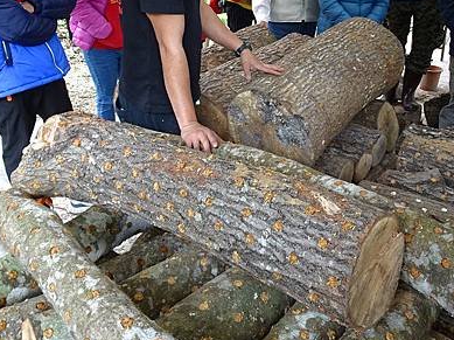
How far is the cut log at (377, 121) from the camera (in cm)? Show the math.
Edge pixels: (357, 115), (395, 148)
True size ≈ 28.0 cm
Apparent size = √((395 - 357)² + (148 - 115)²) = 50 px
Focal length ≈ 530 px
Distance from the camera = focal length · true size / apparent size = 530 · 28.0 / 50 = 296.8 cm
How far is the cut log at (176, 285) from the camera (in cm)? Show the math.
Edge pixels: (135, 304), (207, 253)
True size ≈ 32.9 cm
Apparent size = √((207 - 135)² + (304 - 253)²) = 88 px
Distance from the camera = focal length · true size / apparent size = 530 · 32.9 / 88 = 198.1 cm
